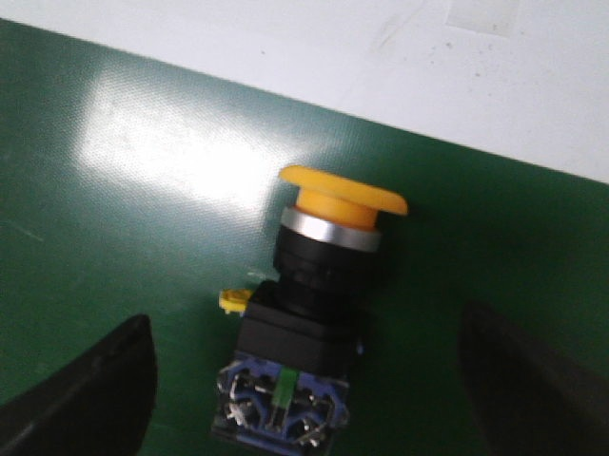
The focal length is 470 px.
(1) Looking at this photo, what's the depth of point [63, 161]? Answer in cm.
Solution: About 16.3cm from the camera.
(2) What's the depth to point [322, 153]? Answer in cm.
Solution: The camera is 15.8cm from point [322, 153].
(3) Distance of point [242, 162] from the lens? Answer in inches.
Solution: 6.3in.
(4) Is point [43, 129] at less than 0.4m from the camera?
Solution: yes
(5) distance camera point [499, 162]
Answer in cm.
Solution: 15.5cm from the camera.
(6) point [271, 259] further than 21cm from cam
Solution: no
